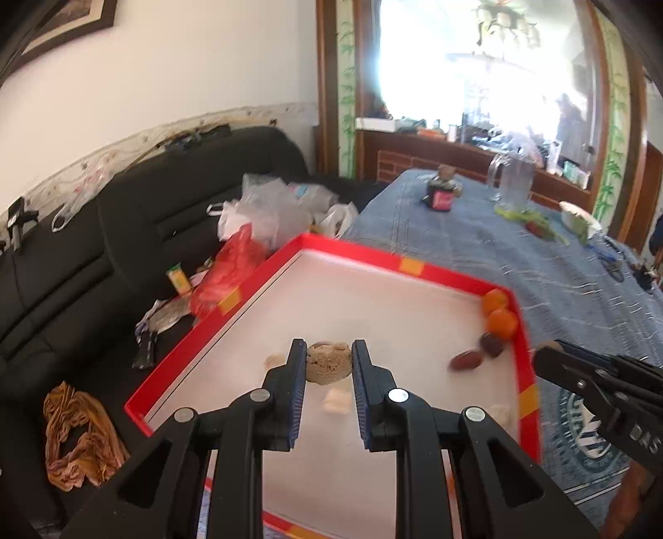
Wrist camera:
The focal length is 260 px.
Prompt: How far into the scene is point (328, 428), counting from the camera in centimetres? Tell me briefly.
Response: Around 14.5 centimetres.

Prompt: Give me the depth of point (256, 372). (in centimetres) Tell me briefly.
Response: Estimated at 17.5 centimetres.

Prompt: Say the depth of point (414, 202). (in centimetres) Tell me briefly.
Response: The camera is 46.8 centimetres from point (414, 202).

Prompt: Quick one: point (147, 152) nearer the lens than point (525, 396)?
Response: no

